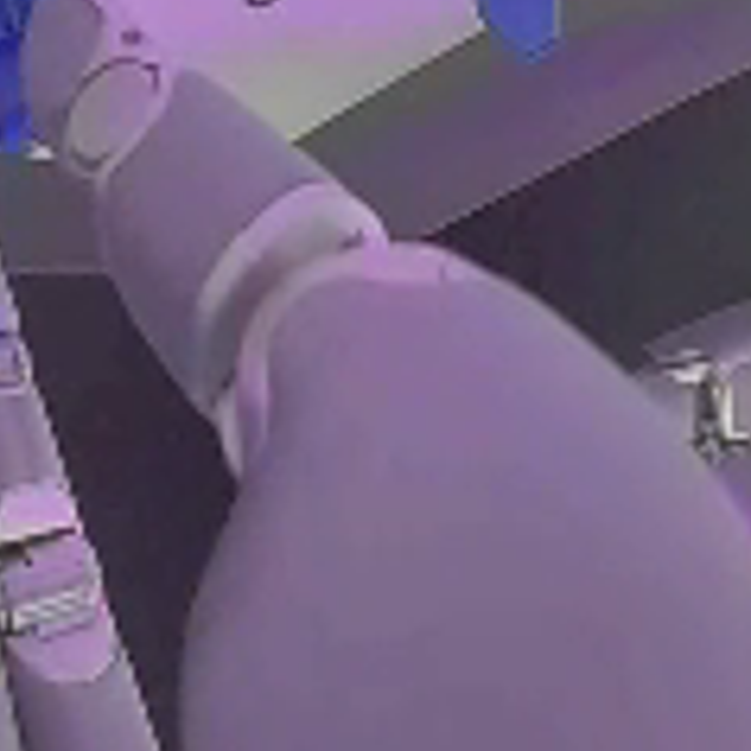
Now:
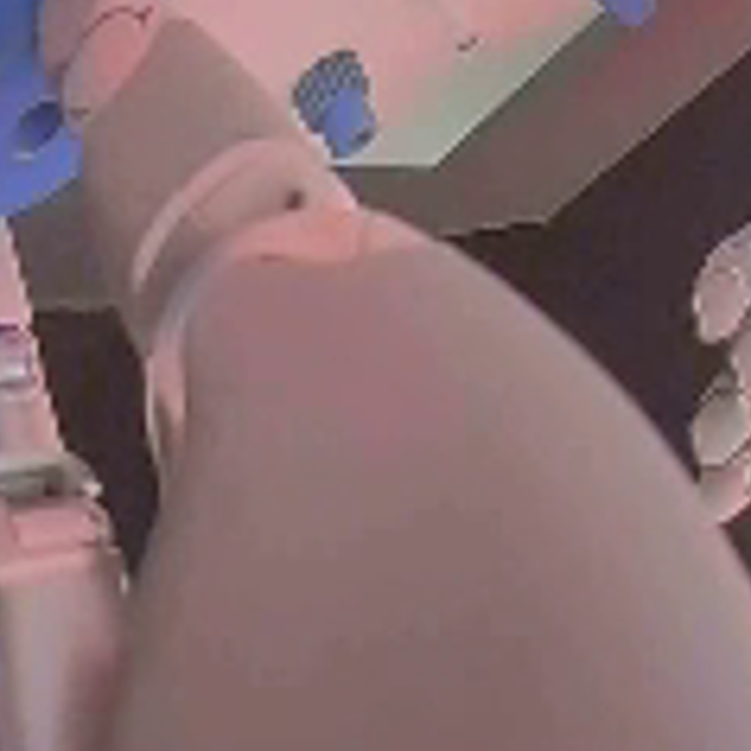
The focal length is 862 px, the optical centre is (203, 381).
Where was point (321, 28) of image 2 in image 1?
out of view
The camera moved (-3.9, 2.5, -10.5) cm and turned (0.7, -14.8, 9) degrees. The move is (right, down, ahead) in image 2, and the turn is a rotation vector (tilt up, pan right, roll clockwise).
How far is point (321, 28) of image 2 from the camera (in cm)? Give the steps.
Match in image 1: out of view, so can't triangulate
Depth by eye ≈ 22.2 cm
